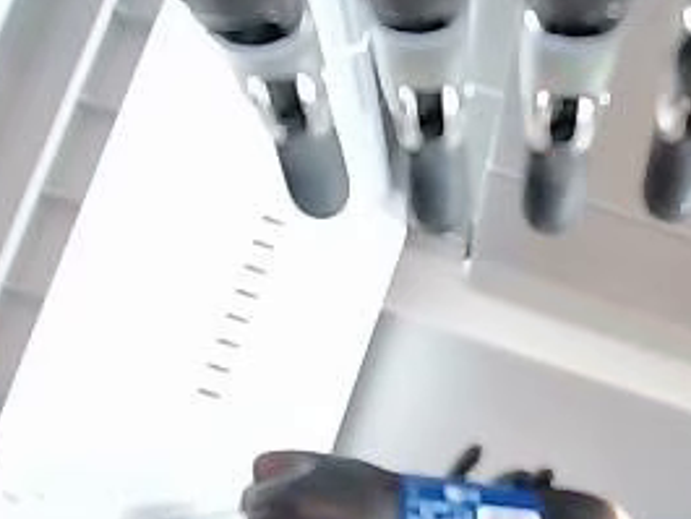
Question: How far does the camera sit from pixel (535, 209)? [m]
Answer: Approximately 0.205 metres

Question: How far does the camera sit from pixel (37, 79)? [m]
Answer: Approximately 0.281 metres

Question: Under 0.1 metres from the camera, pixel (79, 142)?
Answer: No

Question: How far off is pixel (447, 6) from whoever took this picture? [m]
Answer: Approximately 0.147 metres

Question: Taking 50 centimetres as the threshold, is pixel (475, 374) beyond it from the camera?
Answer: Yes

